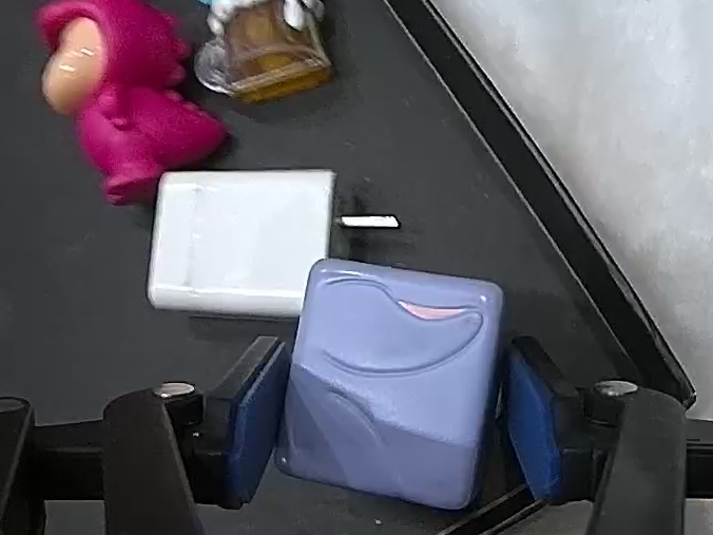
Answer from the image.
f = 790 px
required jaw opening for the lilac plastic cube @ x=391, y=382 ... 3.4 cm
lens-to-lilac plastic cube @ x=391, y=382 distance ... 12.3 cm
